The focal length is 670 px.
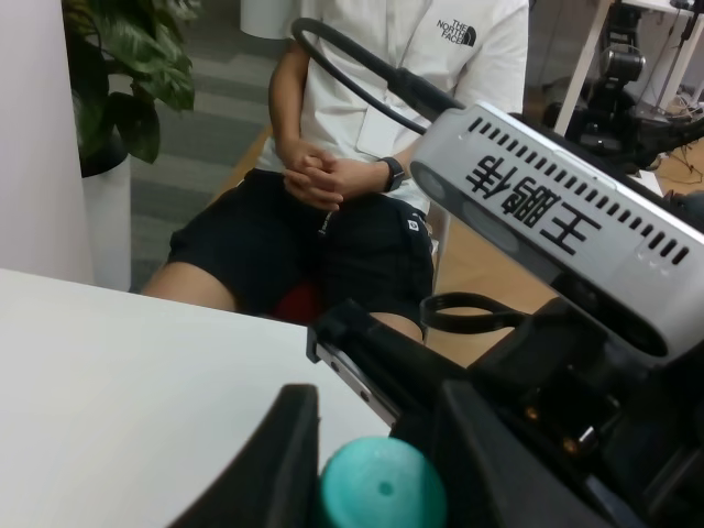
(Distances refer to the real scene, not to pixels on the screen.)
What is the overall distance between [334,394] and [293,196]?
55.7cm

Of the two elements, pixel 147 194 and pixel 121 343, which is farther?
pixel 147 194

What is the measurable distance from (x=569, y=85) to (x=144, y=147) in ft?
6.090

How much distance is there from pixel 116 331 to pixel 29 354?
70mm

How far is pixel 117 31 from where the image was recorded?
1033mm

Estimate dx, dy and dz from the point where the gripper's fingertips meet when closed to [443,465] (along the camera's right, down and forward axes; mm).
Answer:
(10, 2, -13)

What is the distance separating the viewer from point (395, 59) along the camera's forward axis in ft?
3.489

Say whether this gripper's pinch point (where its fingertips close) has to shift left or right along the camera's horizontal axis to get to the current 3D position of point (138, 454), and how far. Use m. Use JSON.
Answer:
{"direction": "left", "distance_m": 0.164}

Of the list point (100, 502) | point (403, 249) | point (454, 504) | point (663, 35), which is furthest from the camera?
point (663, 35)

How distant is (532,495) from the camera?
0.085 meters

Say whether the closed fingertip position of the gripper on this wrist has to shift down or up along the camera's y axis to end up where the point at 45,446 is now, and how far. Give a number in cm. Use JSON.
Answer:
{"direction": "down", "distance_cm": 9.5}

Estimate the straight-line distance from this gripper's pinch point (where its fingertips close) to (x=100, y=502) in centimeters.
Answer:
39.4

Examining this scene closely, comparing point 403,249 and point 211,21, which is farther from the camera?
point 211,21

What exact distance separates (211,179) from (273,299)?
3.651 ft

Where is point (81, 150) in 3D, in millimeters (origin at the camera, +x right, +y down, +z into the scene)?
(-424, -183, 1026)

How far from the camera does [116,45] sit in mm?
1040

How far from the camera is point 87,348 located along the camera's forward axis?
0.566m

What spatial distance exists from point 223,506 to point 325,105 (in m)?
1.065

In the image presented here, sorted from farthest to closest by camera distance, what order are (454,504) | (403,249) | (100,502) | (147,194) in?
(147,194) → (403,249) → (100,502) → (454,504)

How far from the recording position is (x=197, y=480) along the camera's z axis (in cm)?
47.9

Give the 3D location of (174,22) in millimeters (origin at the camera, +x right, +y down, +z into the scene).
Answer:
(-320, -427, 1162)

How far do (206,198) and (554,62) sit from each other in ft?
5.693

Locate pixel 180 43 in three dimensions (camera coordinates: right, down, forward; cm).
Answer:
(-31.3, -39.7, 117.7)

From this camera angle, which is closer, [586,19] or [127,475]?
[127,475]

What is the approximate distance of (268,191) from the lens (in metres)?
1.077

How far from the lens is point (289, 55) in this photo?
3.806 ft

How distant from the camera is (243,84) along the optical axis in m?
2.733
